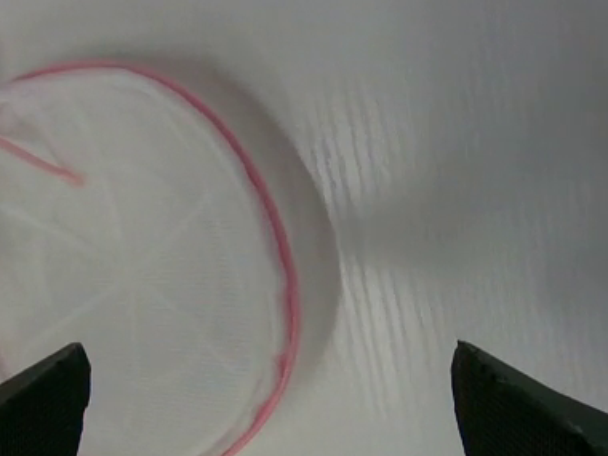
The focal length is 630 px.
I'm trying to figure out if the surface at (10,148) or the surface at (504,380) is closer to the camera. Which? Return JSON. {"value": "surface at (504,380)"}
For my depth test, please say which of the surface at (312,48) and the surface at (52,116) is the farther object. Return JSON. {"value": "surface at (52,116)"}
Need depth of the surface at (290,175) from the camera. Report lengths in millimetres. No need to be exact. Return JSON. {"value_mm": 201}
